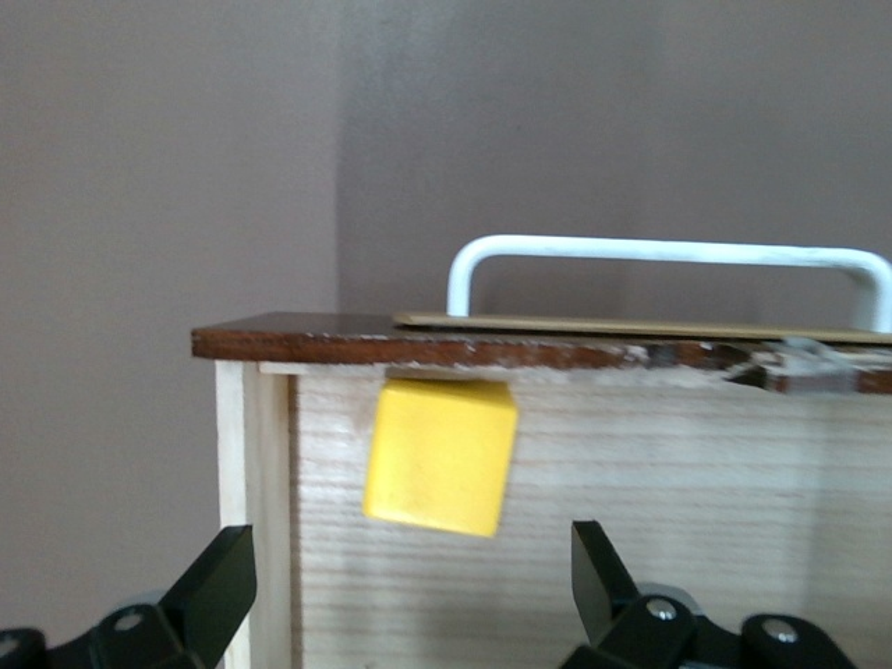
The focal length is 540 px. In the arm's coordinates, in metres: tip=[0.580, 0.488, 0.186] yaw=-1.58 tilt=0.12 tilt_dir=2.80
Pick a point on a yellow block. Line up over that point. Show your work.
Yellow block: pixel (443, 432)
Where the gripper would land: (419, 499)
Gap right in the picture ≈ 0.008 m
Gap up in the picture ≈ 0.024 m
Picture right, in the arm's axes = (cos(yaw), sin(yaw)) = (cos(-1.58), sin(-1.58)) = (-0.009, -1.000)
Picture up, in the arm's axes = (-sin(yaw), cos(yaw)) = (1.000, -0.009)
Move = gap right × picture right + gap up × picture up = 0.008 × (-0.009, -1.000) + 0.024 × (1.000, -0.009) = (0.024, -0.008) m
New position = tip + move = (0.580, 0.488) + (0.024, -0.008) = (0.604, 0.480) m
Length of the move = √(0.024² + (-0.008)²) = 0.025 m
Lined up already (within 0.02 m)? 0.025 ≥ 0.02, so no
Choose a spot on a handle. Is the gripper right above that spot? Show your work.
Handle: pixel (871, 271)
Where the gripper would land: (419, 499)
Gap right in the picture ≈ 0.156 m
Gap up in the picture ≈ 0.074 m
Picture right, in the arm's axes = (cos(yaw), sin(yaw)) = (cos(-1.58), sin(-1.58)) = (-0.009, -1.000)
Picture up, in the arm's axes = (-sin(yaw), cos(yaw)) = (1.000, -0.009)
Move = gap right × picture right + gap up × picture up = 0.156 × (-0.009, -1.000) + 0.074 × (1.000, -0.009) = (0.073, -0.157) m
New position = tip + move = (0.580, 0.488) + (0.073, -0.157) = (0.653, 0.331) m
Length of the move = √(0.073² + (-0.157)²) = 0.173 m
Lined up (within 0.02 m)? 0.173 ≥ 0.02, so no
